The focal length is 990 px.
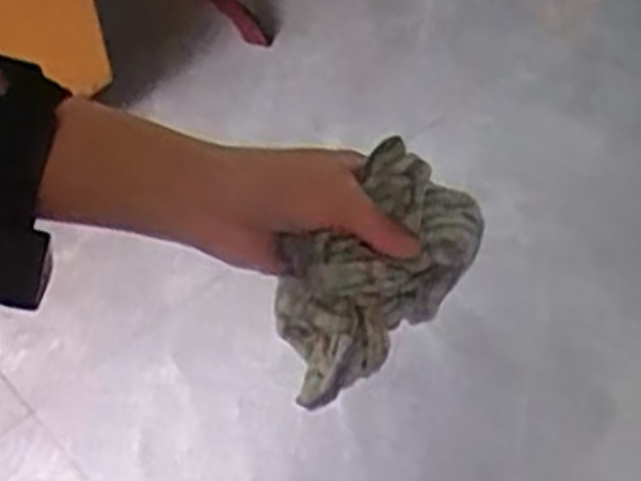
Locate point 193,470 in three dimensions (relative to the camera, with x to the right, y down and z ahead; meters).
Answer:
(-0.175, 0.315, 1.363)

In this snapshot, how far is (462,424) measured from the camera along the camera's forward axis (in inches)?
54.27

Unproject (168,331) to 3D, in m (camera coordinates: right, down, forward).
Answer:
(-0.232, 0.138, 1.508)

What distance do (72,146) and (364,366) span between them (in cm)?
17.6

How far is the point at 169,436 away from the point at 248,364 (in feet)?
0.508

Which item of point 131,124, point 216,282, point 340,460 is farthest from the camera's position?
point 216,282

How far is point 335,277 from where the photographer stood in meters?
0.464

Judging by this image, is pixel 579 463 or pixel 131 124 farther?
pixel 579 463

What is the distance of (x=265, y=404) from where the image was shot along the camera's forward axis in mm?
1417

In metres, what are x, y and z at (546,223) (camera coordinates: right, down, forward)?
(0.357, -0.026, 1.584)

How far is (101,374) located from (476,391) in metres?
0.545

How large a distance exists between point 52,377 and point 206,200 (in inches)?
42.64

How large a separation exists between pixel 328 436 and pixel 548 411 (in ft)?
1.033

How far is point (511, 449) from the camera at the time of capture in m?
1.360

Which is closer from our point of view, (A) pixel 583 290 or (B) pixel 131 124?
(B) pixel 131 124

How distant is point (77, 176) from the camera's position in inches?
17.69

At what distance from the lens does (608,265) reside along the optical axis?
1.556m

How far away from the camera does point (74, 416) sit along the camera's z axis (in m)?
1.418

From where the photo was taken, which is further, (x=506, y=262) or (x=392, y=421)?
(x=506, y=262)

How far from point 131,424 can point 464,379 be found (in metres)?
0.477

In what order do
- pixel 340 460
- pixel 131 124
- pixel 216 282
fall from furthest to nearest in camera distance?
1. pixel 216 282
2. pixel 340 460
3. pixel 131 124

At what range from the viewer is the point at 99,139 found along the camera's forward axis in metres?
0.441

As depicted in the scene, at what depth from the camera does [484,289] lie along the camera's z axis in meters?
1.492
